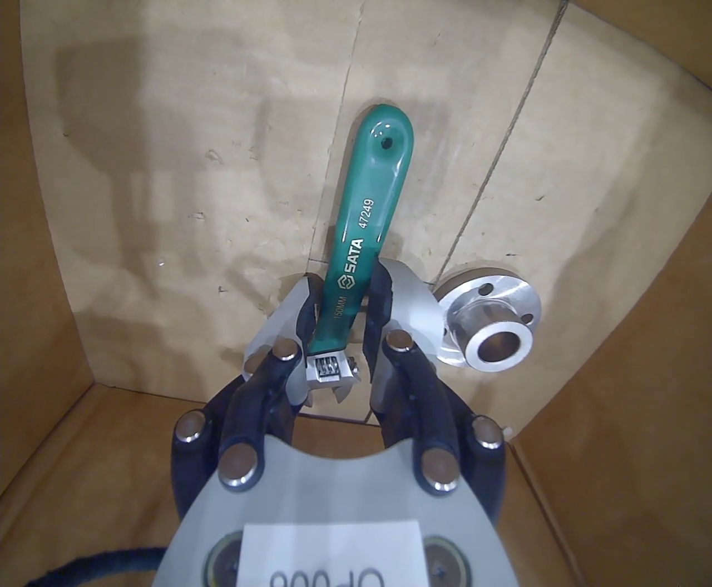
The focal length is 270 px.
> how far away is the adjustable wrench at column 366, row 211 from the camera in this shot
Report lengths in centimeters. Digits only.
10.1
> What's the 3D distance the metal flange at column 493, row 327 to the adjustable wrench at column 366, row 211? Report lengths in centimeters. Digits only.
7.3
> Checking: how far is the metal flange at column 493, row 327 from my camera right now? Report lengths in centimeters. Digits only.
11.2
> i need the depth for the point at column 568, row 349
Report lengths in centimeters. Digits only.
14.7
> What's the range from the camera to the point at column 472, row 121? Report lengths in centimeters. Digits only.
9.2
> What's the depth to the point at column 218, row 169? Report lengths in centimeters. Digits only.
9.8
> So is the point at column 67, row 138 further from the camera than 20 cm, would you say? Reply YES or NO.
NO
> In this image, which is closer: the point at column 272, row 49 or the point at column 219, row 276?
point at column 272, row 49
